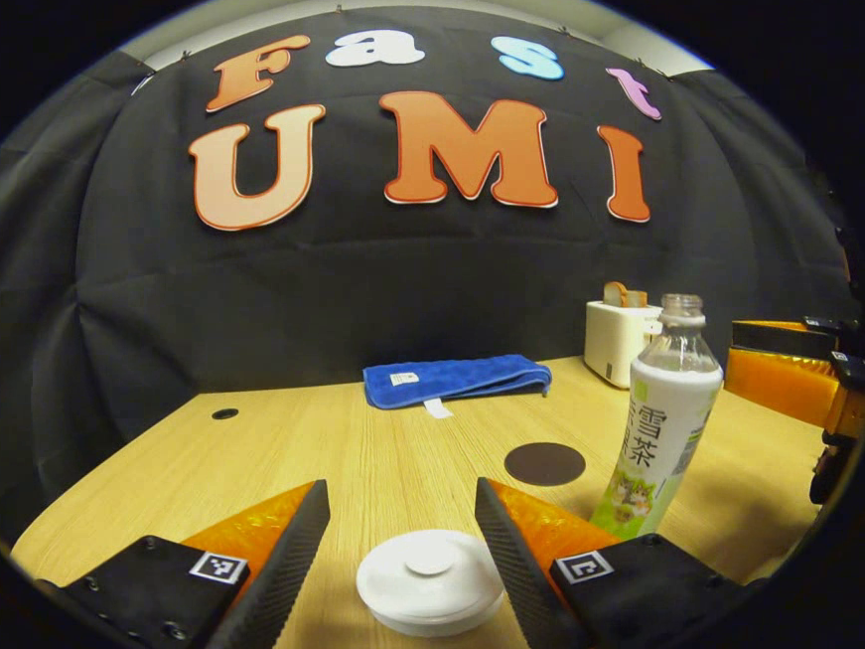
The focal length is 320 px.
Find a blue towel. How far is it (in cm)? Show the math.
Location: (404, 383)
Edge pixels: (364, 389), (549, 370)
Apparent size = √((549 - 364)² + (389 - 370)²) = 186 px
Actual size ≈ 33.9 cm
Depth = focal length × actual size / apparent size = 320 × 33.9 / 186 = 58.3 cm
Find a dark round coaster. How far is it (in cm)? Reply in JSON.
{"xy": [545, 464], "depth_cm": 29.1}
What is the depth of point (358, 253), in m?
0.57
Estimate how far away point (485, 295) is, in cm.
59.8
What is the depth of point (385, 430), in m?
0.45
